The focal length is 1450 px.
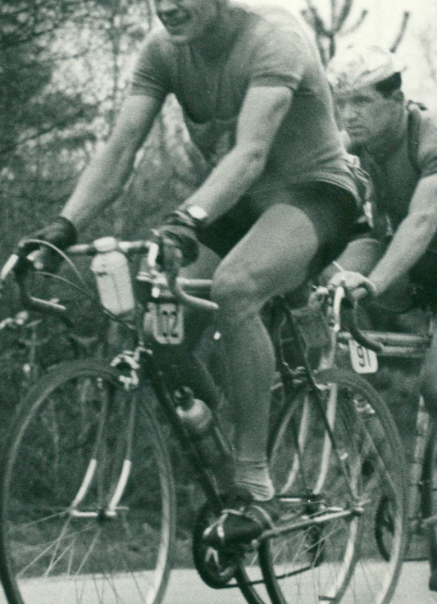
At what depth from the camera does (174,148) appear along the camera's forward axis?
19.0 ft

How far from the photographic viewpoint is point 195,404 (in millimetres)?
3723

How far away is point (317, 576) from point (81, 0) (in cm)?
236

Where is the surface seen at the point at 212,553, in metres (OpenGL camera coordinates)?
(-0.01, -0.63, -3.64)

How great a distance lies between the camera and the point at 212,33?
3.69 m

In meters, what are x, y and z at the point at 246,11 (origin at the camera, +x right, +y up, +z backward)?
(0.07, 0.76, -3.76)

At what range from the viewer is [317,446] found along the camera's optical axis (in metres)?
4.30

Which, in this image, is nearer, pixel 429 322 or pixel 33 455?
pixel 33 455

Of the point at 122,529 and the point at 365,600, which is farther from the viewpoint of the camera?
the point at 365,600

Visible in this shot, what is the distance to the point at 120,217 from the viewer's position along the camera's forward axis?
6.07 meters

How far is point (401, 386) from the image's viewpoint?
6.76m

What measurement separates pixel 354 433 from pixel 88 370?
4.25ft

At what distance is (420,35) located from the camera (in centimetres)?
481

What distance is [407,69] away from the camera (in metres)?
4.69

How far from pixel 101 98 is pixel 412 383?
2.01 meters

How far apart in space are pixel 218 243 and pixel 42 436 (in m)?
0.91

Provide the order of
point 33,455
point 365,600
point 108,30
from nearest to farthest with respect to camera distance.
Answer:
1. point 33,455
2. point 365,600
3. point 108,30

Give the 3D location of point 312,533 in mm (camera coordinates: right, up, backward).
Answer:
(274, -673, -4224)

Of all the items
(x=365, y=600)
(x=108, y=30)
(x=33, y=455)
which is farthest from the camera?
(x=108, y=30)

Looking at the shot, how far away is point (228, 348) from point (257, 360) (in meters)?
0.08

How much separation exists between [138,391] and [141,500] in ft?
0.87

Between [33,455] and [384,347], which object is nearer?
[33,455]

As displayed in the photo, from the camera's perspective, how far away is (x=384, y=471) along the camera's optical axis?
14.9ft
